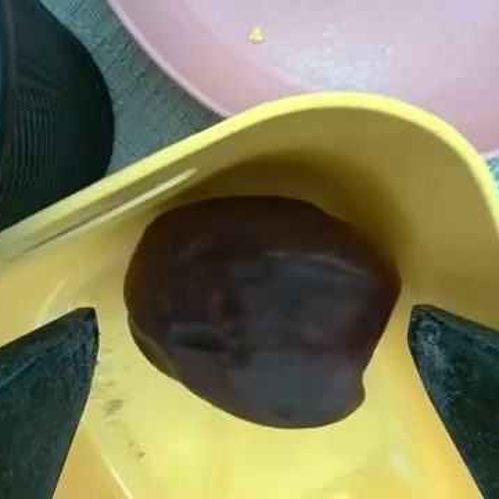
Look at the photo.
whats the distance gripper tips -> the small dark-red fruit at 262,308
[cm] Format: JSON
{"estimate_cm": 0.6}
